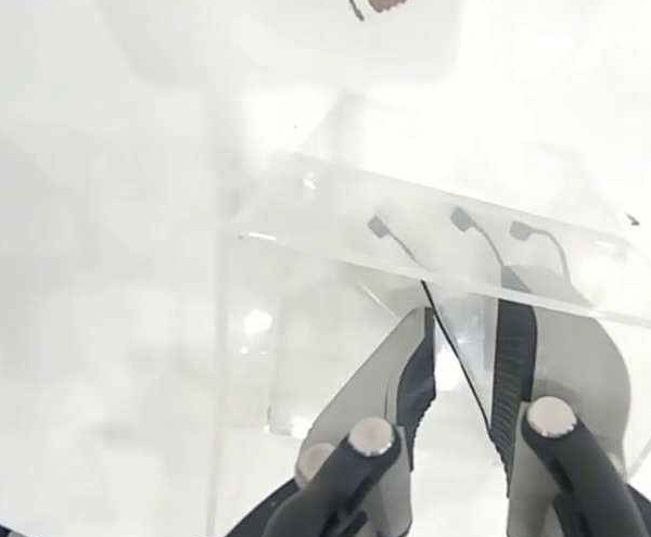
Question: Estimate the distance between the camera and pixel (198, 382). In inches, please. No need to be exact. Don't use digits.
Answer: six inches

Question: Give me the range from the camera to pixel (501, 138). In inches, please. No need to be exact. Don't use digits.
Answer: four inches

Question: Between pixel (492, 102) and pixel (333, 446), what's the distance? In inches, please. No need to be exact. Don't use digits.
Answer: three inches

Question: Determine whether pixel (189, 13) or pixel (333, 446) is closer to the camera.
Answer: pixel (333, 446)

